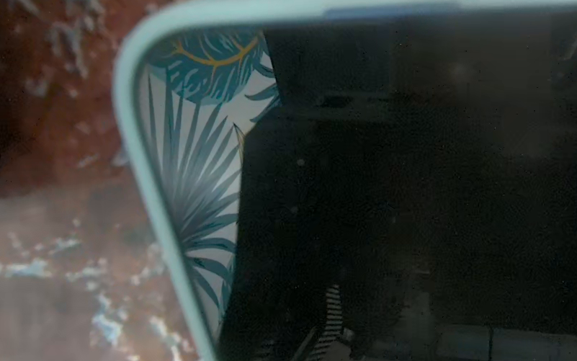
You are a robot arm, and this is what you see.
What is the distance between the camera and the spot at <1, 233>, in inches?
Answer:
4.7 inches.
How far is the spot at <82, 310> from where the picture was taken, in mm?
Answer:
123 millimetres.
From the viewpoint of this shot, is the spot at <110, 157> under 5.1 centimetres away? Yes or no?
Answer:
No.
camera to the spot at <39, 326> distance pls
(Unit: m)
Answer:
0.127 metres.
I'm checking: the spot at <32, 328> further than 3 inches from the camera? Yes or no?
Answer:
Yes.
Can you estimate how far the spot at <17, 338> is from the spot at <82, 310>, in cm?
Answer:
1.6 centimetres.
